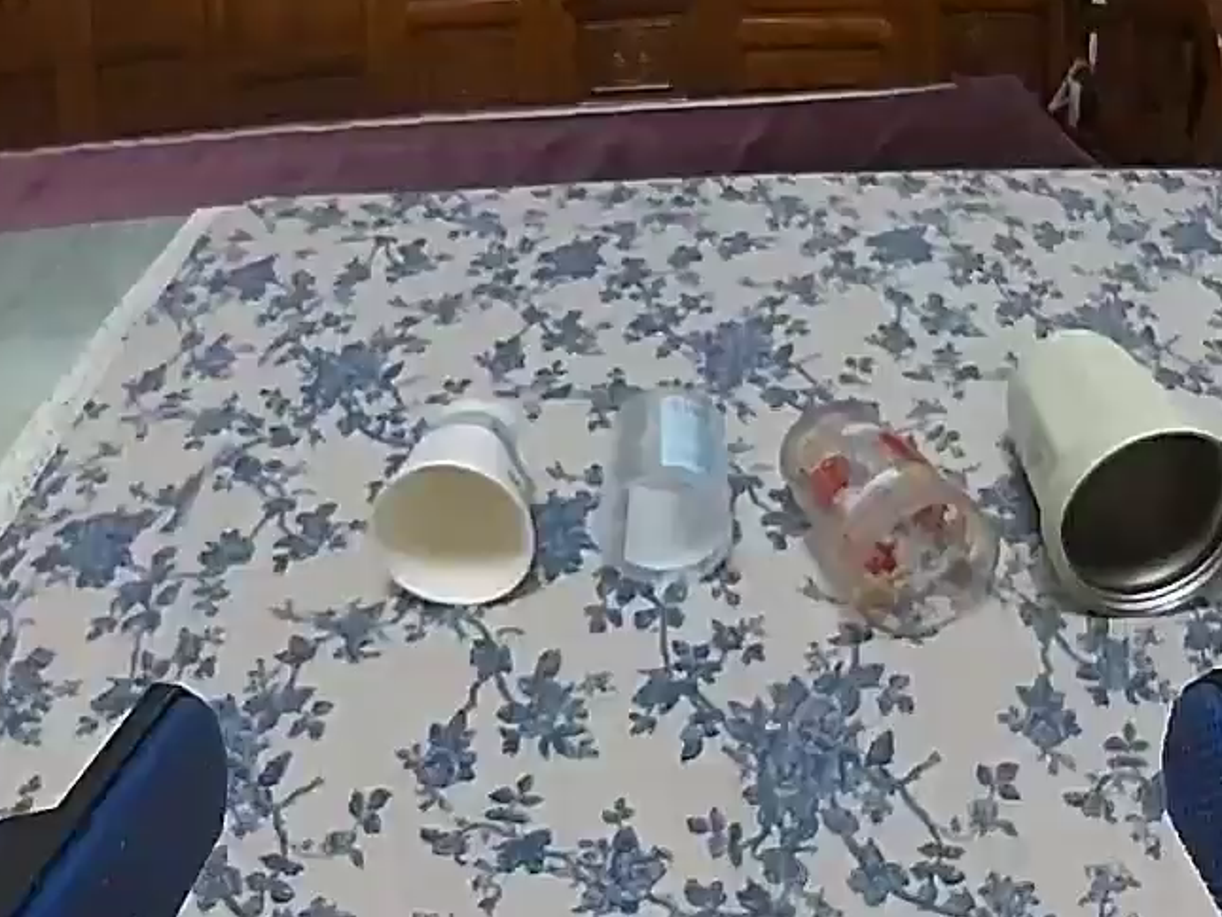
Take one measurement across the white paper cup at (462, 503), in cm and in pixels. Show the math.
Physical size ≈ 6.9 cm
Edges: (373, 506), (532, 501)
Size in the image = √((532 − 373)² + (506 − 501)²) = 159 px
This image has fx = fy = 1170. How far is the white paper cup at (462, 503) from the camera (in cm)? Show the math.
Distance from the camera = focal length × physical size / size in the image = 1170 × 6.9 / 159 = 50.8 cm
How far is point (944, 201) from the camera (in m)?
0.890
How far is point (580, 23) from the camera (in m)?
1.515
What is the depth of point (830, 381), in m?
0.657
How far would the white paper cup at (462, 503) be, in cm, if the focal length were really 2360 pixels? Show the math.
Distance from the camera = focal length × physical size / size in the image = 2360 × 6.9 / 159 = 102.4 cm
